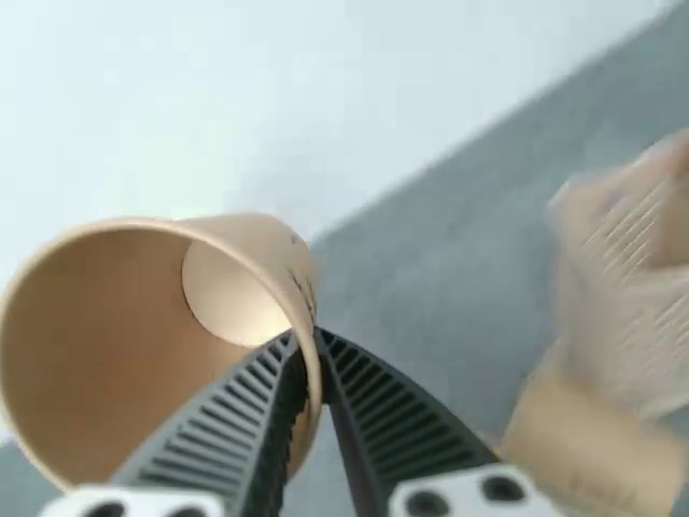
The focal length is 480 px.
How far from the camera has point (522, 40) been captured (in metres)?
0.545

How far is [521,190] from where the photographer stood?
48.2 centimetres

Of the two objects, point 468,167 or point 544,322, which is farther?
point 468,167

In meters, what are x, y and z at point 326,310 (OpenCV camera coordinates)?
(-0.015, 0.048, 0.459)

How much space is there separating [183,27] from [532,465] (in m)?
0.400

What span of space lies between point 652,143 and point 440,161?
0.204 meters

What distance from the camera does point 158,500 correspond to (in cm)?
7.2

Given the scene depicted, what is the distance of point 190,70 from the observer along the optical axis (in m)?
0.410

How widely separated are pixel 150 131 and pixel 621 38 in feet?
1.846

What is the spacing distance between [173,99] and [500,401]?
14.15 inches

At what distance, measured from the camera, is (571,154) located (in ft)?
1.627

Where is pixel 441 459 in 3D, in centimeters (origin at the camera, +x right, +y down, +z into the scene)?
(1.7, 3.5, 8.6)

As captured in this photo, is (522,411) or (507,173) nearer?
(522,411)

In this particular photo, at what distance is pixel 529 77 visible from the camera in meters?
0.580

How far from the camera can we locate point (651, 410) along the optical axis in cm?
32.4

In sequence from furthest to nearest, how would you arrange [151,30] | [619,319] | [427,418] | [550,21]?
[550,21], [151,30], [619,319], [427,418]

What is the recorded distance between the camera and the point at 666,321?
0.851 ft
